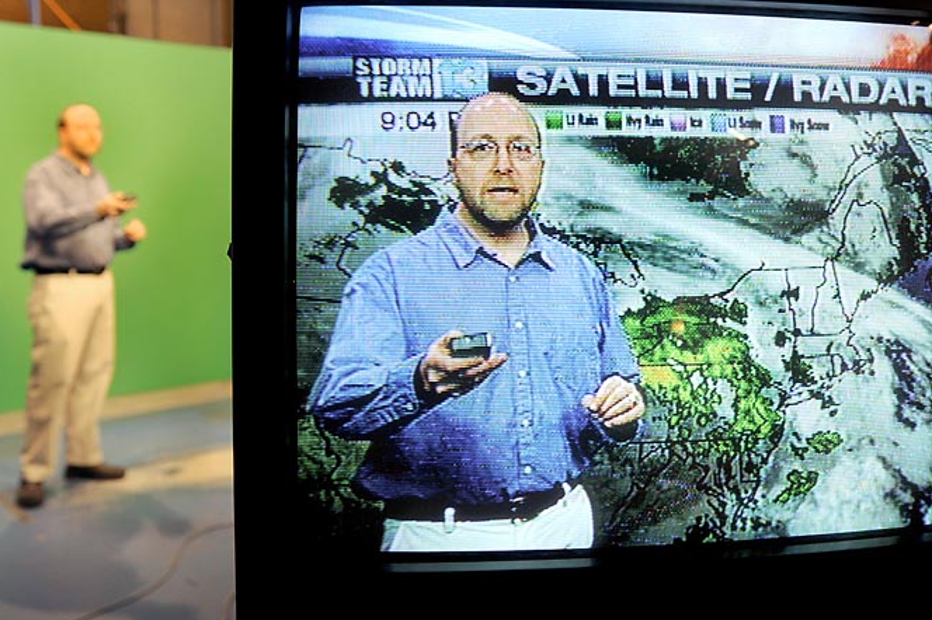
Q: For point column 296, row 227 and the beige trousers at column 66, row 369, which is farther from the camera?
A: the beige trousers at column 66, row 369
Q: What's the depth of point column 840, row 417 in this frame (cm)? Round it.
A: 120 centimeters
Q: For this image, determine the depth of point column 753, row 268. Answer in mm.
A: 1183 millimeters
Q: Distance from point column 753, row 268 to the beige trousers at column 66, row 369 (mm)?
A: 3732 millimeters
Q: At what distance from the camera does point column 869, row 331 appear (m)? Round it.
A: 1.20 meters
